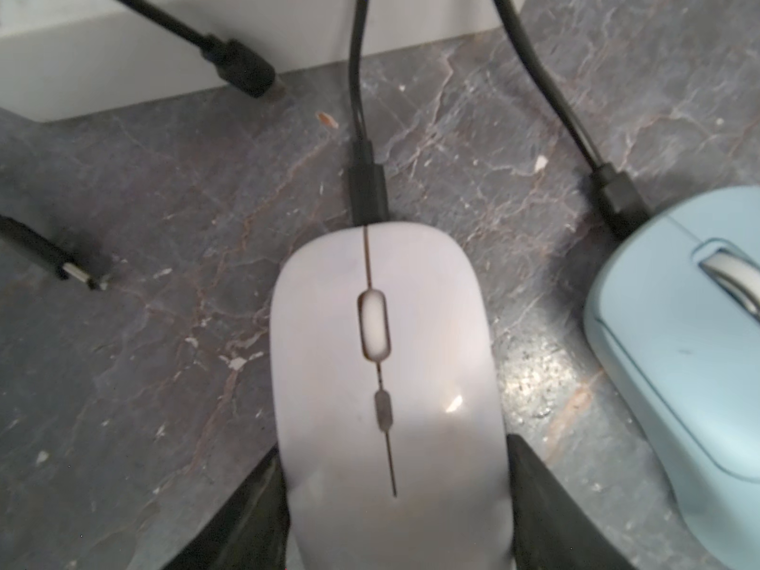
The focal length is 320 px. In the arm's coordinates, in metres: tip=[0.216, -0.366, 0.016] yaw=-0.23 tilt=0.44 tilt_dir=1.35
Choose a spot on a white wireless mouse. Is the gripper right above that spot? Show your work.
White wireless mouse: pixel (350, 394)
Spot straight below the gripper: (398, 448)
Offset right in the image ≈ -0.010 m
Offset up in the image ≈ 0.025 m
Image right, in the arm's axes = (cos(yaw), sin(yaw)) = (cos(-0.23), sin(-0.23)) = (0.974, -0.228)
Image up, in the arm's axes = (-sin(yaw), cos(yaw)) = (0.228, 0.974)
Move = offset right × image right + offset up × image up = -0.010 × (0.974, -0.228) + 0.025 × (0.228, 0.974) = (-0.004, 0.027) m
Goal = tip + move = (0.216, -0.366) + (-0.004, 0.027) = (0.212, -0.339) m
Distance to move = √((-0.004)² + 0.027²) = 0.027 m
Lined up (within 0.02 m)? 0.027 ≥ 0.02, so no
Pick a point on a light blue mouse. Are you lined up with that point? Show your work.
Light blue mouse: pixel (717, 313)
Spot straight below the gripper: (398, 448)
Offset right in the image ≈ 0.072 m
Offset up in the image ≈ 0.043 m
Image right, in the arm's axes = (cos(yaw), sin(yaw)) = (cos(-0.23), sin(-0.23)) = (0.974, -0.228)
Image up, in the arm's axes = (-sin(yaw), cos(yaw)) = (0.228, 0.974)
Move = offset right × image right + offset up × image up = 0.072 × (0.974, -0.228) + 0.043 × (0.228, 0.974) = (0.080, 0.025) m
Goal = tip + move = (0.216, -0.366) + (0.080, 0.025) = (0.296, -0.341) m
Distance to move = √(0.080² + 0.025²) = 0.084 m
Lined up (within 0.02 m)? 0.084 ≥ 0.02, so no
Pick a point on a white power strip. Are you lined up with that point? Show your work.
White power strip: pixel (52, 60)
Spot straight below the gripper: (398, 448)
Offset right in the image ≈ -0.081 m
Offset up in the image ≈ 0.099 m
Image right, in the arm's axes = (cos(yaw), sin(yaw)) = (cos(-0.23), sin(-0.23)) = (0.974, -0.228)
Image up, in the arm's axes = (-sin(yaw), cos(yaw)) = (0.228, 0.974)
Move = offset right × image right + offset up × image up = -0.081 × (0.974, -0.228) + 0.099 × (0.228, 0.974) = (-0.056, 0.115) m
Goal = tip + move = (0.216, -0.366) + (-0.056, 0.115) = (0.160, -0.251) m
Distance to move = √((-0.056)² + 0.115²) = 0.128 m
Lined up (within 0.02 m)? 0.128 ≥ 0.02, so no
